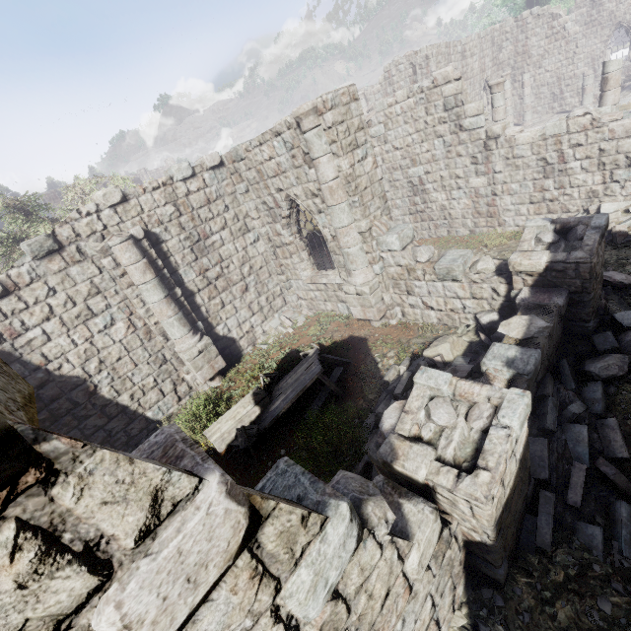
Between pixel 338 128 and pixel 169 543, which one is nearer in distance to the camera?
pixel 169 543

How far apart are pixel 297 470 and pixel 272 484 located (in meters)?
0.21

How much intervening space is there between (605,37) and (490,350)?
38320 mm

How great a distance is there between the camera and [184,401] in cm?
1094

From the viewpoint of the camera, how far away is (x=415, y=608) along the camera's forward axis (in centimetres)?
314

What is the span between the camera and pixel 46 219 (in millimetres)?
12742

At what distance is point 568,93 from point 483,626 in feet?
106

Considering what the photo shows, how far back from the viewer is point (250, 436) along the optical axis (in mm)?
7531

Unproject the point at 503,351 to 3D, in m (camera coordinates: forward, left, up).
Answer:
(5.60, -3.33, -0.64)

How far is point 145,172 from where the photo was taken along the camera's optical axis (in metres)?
51.5

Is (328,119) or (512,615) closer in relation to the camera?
(512,615)

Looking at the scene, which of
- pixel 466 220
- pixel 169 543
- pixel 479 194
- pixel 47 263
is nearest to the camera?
pixel 169 543

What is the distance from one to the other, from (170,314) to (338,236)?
5602mm

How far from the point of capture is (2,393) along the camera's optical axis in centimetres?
104

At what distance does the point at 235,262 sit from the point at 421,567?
10.4 metres

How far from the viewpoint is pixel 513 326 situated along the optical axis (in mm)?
5867

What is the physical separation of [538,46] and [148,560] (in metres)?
34.3

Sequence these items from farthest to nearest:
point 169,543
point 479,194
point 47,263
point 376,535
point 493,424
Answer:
1. point 479,194
2. point 47,263
3. point 493,424
4. point 376,535
5. point 169,543

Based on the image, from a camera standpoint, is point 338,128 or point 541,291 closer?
point 541,291

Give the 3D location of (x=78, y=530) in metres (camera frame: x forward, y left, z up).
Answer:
(1.06, 0.79, -0.72)

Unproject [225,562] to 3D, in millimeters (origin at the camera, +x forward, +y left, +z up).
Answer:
(1415, 405, -1108)

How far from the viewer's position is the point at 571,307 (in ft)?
20.7

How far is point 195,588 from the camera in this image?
1.32 m
